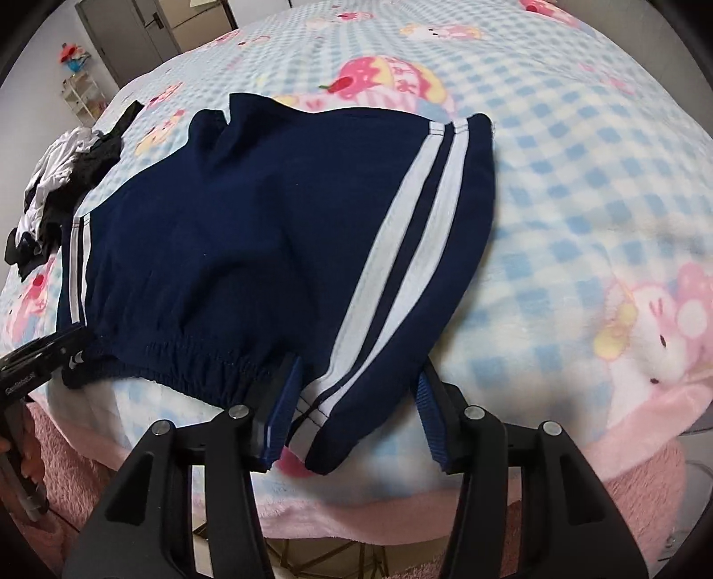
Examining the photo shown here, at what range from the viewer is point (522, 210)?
139 mm

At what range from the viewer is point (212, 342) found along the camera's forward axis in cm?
12.3

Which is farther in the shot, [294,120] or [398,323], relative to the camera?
[294,120]

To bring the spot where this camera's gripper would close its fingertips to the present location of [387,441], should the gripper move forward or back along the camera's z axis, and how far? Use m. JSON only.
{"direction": "back", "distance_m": 0.023}

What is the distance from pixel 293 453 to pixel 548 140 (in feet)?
0.825

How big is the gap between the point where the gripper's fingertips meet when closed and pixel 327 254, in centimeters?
5.6

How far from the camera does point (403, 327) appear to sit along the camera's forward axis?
11.2 cm

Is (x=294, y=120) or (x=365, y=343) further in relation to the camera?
(x=294, y=120)

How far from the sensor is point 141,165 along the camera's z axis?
241mm

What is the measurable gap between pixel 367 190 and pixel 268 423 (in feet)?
0.412

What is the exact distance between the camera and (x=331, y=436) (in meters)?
0.101

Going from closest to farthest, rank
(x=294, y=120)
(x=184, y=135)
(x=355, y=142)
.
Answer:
(x=355, y=142) < (x=294, y=120) < (x=184, y=135)

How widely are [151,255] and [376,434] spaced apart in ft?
0.611

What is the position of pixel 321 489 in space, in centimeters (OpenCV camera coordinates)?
(-1.4, 9.0, 10.0)

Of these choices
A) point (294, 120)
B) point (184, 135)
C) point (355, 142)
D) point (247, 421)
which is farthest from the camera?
point (184, 135)

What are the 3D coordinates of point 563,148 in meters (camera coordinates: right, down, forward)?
(0.149, -0.102, 0.132)

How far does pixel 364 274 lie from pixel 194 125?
250mm

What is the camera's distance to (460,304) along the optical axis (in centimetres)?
12.3

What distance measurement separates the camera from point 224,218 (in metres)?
0.157

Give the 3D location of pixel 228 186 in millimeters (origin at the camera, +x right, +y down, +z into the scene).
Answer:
(-90, -75, 173)

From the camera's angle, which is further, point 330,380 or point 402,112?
point 402,112

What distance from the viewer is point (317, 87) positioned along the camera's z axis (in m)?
0.251

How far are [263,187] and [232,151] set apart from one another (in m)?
0.071

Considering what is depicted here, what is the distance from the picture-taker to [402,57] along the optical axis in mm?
252

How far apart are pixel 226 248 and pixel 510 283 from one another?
152mm

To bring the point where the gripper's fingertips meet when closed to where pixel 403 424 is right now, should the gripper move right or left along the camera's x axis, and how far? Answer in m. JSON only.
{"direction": "right", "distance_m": 0.020}

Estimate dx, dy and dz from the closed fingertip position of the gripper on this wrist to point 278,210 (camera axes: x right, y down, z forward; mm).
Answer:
(-45, -83, 21)
